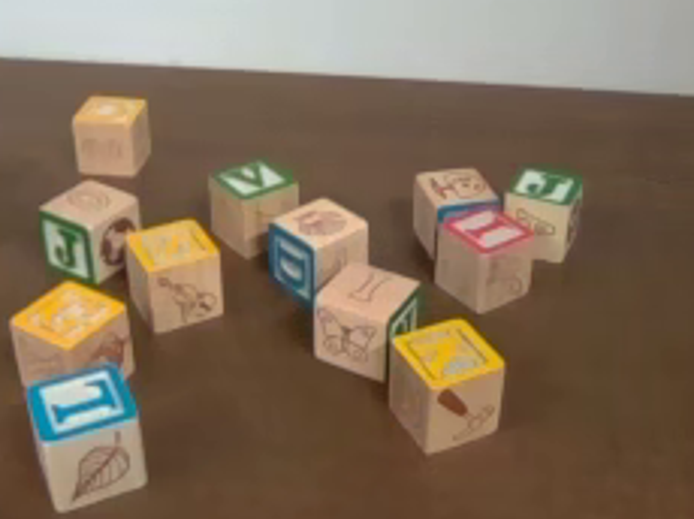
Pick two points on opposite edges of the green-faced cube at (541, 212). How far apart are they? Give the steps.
Physical size ~ 4.1 cm
Opposite edges: (534, 259), (548, 170)
Apparent size = sqrt((548 - 534)**2 + (259 - 170)**2) = 90 px
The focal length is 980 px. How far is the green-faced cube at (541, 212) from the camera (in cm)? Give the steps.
Depth = focal length * physical size / apparent size = 980 * 4.1 / 90 = 44.6 cm
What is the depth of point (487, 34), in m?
0.608
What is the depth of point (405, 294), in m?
0.367
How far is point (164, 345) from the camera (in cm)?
38.6
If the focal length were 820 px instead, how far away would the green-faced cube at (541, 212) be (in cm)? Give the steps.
Depth = focal length * physical size / apparent size = 820 * 4.1 / 90 = 37.4 cm
